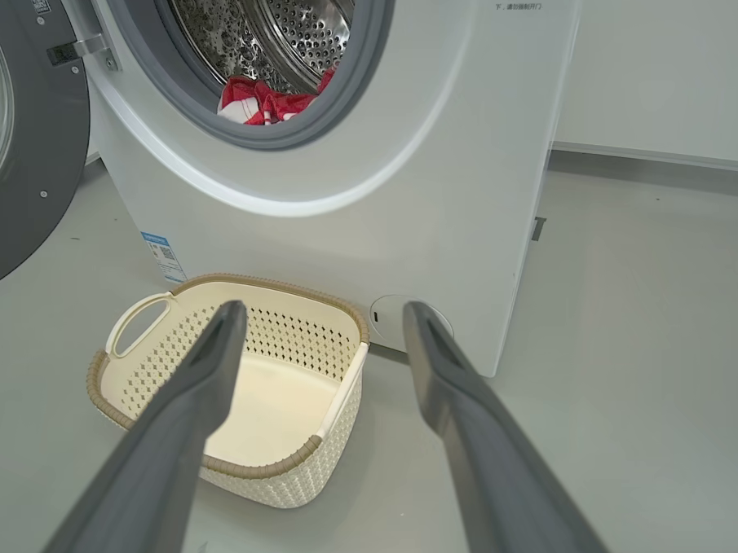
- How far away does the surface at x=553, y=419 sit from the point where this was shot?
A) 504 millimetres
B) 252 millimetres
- A) 504 millimetres
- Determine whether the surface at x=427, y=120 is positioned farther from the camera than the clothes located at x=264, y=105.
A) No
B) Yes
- A) No
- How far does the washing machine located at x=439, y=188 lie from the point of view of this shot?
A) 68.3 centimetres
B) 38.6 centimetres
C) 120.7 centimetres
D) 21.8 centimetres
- B) 38.6 centimetres
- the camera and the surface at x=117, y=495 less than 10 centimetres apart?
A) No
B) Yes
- B) Yes
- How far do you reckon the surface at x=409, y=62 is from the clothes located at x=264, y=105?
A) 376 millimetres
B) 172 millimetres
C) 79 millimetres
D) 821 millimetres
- B) 172 millimetres
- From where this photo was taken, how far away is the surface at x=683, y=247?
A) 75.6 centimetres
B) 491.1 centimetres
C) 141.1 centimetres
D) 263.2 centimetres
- A) 75.6 centimetres
